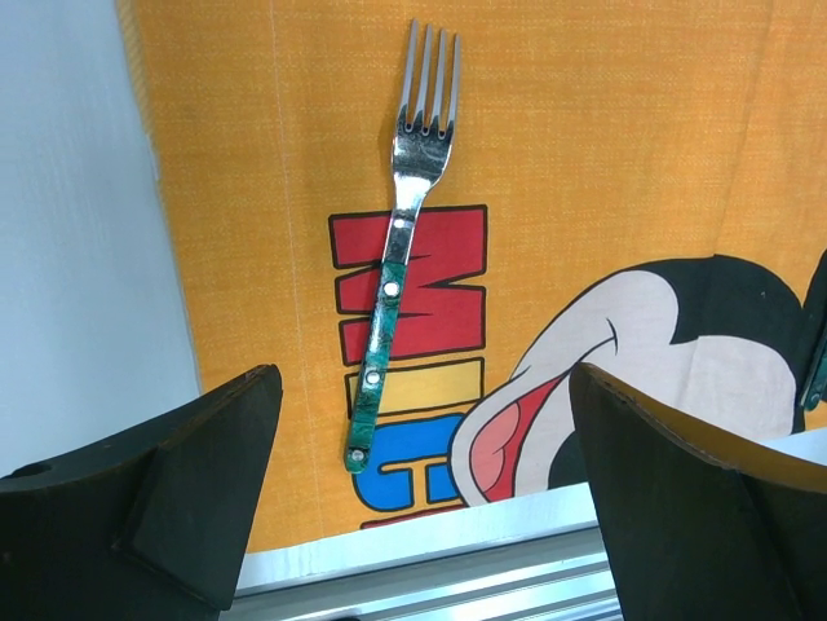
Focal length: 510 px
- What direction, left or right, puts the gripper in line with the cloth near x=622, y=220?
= right
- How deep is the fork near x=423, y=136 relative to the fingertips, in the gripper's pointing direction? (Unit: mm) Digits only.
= 109
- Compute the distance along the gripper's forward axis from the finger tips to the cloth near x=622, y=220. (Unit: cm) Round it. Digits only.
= 13
